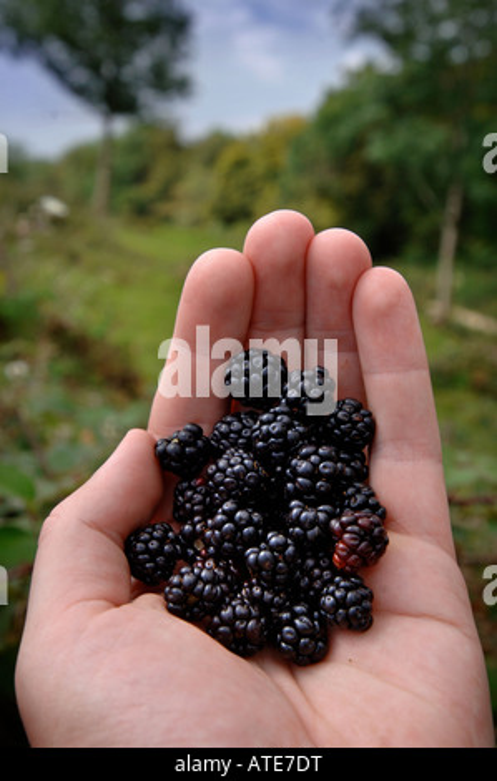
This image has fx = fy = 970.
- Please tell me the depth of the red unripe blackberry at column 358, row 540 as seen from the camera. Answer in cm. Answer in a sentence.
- I'd estimate 25.0 cm.
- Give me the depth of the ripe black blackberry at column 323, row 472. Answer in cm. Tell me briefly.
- Estimated at 26.6 cm.
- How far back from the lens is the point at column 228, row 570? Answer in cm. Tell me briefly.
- About 25.9 cm from the camera.
